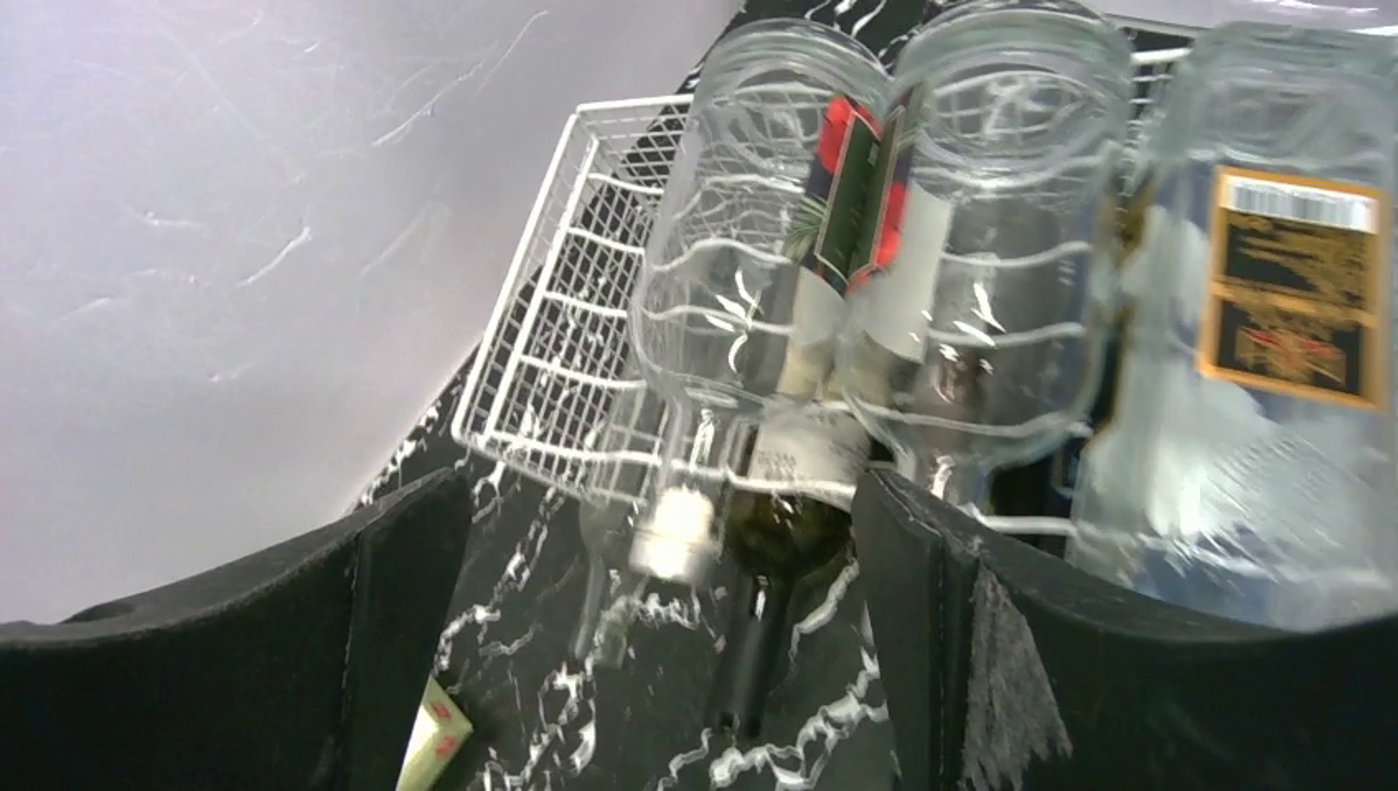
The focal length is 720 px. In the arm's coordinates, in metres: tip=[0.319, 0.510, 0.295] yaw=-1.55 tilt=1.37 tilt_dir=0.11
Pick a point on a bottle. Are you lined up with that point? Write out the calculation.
Bottle: pixel (736, 308)
Where the gripper would land if lowered straight down: (893, 655)
Offset right in the picture: about -0.013 m
Offset up in the picture: about 0.104 m
Picture right, in the arm's axes = (cos(yaw), sin(yaw)) = (cos(-1.55), sin(-1.55)) = (0.021, -1.000)
Picture up, in the arm's axes = (-sin(yaw), cos(yaw)) = (1.000, 0.021)
Move = offset right * picture right + offset up * picture up = -0.013 * (0.021, -1.000) + 0.104 * (1.000, 0.021) = (0.104, 0.015) m
New position = tip + move = (0.319, 0.510) + (0.104, 0.015) = (0.423, 0.525) m
Distance to move = sqrt(0.104^2 + 0.015^2) = 0.105 m
Lined up (within 0.02 m)? 0.105 >= 0.02, so no
